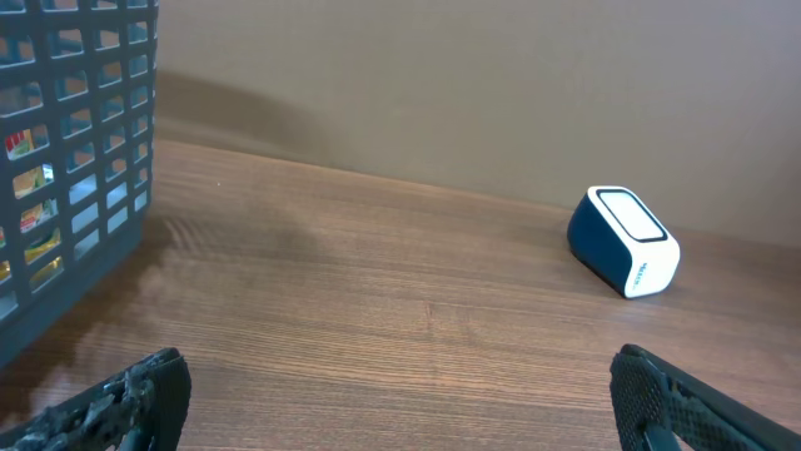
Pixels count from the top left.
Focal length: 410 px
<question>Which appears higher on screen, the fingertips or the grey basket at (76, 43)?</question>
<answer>The grey basket at (76, 43)</answer>
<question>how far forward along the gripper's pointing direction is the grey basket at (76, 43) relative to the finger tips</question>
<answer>192 millimeters</answer>
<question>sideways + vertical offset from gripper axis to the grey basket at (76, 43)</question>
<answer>Left by 194 millimeters, up by 65 millimeters</answer>
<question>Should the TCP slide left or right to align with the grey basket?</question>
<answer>Left</answer>
